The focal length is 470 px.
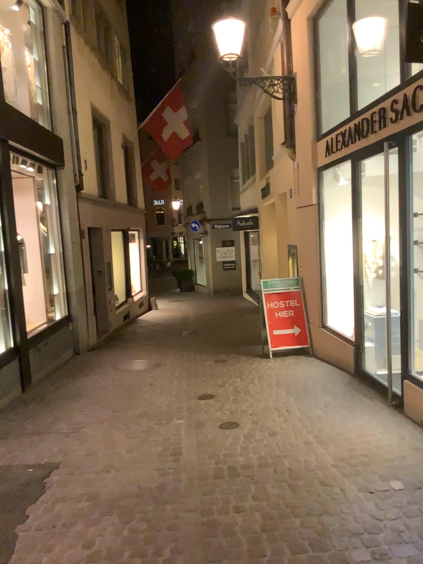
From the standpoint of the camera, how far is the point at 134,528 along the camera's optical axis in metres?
2.70

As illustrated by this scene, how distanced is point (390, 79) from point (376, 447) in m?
3.18

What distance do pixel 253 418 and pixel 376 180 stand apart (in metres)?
2.49

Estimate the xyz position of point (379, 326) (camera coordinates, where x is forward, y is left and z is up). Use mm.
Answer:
(4465, -1606, -479)

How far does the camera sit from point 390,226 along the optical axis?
4.17 m

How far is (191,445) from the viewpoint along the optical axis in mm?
3844

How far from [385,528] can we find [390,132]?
127 inches

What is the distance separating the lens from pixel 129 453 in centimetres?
371

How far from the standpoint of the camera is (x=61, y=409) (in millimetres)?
4879

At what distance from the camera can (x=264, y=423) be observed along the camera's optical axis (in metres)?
4.23

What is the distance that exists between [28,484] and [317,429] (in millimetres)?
2292

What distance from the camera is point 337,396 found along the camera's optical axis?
185 inches

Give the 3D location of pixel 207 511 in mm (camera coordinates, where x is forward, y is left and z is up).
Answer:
(2846, 21, -1430)

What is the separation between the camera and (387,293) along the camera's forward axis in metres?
4.28

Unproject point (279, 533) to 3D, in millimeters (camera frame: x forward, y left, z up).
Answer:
(2578, -381, -1417)

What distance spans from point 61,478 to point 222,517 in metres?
1.26

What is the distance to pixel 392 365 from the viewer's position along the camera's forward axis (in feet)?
14.0
